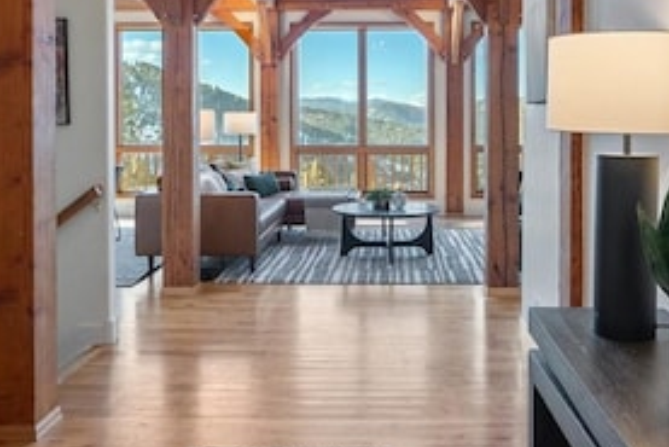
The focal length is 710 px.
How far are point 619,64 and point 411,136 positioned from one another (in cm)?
919

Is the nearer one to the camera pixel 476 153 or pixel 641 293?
pixel 641 293

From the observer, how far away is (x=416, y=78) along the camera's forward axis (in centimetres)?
1063

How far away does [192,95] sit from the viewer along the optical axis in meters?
5.64

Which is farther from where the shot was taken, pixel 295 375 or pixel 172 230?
pixel 172 230

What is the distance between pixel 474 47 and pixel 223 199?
4941mm

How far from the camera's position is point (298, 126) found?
1081 centimetres

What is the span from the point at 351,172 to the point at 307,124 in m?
1.00

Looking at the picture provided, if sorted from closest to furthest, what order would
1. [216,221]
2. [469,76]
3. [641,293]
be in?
1. [641,293]
2. [216,221]
3. [469,76]

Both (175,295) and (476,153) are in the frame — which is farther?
(476,153)

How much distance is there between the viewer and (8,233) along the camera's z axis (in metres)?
3.01

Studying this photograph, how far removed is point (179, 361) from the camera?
13.1 feet

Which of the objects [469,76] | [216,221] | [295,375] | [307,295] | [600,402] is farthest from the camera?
[469,76]

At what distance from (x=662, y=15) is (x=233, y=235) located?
4.80 meters

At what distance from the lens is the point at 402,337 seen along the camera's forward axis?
4.29 m

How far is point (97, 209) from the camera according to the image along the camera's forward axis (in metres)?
4.32

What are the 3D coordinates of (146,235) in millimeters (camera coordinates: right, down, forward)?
(-1626, 72, 6404)

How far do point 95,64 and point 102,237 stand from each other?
3.38ft

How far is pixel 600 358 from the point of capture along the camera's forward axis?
1.59m

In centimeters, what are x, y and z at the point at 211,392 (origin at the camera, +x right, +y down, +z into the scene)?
(-57, 78, 355)

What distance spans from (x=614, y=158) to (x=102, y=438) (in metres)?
2.38

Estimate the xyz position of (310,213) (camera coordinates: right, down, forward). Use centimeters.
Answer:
(-24, -14, 789)

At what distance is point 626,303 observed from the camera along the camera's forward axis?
1692mm
